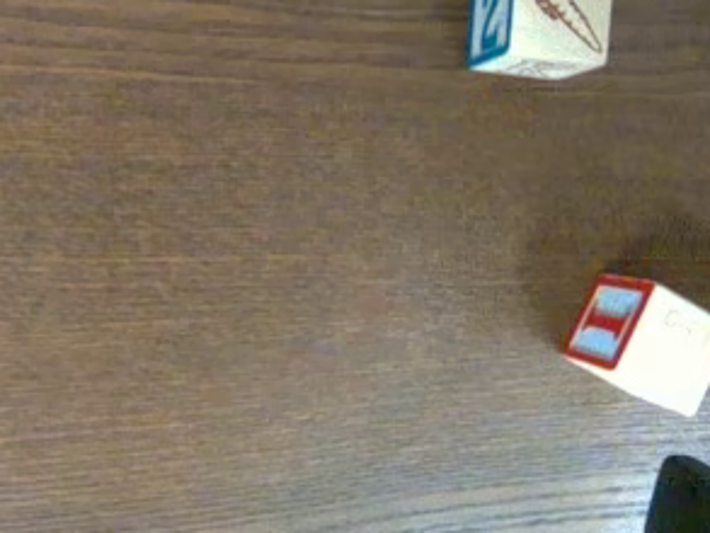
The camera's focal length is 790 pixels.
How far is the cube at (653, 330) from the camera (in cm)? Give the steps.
Physical size ≈ 3.1 cm
Endpoints: (626, 388), (672, 292)
Size in the image = sqrt((672 - 626)^2 + (388 - 292)^2) = 106 px
Depth = focal length * physical size / size in the image = 790 * 3.1 / 106 = 23.1 cm
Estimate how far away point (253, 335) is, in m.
0.240
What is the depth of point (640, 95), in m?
0.262
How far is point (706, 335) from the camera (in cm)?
23.3
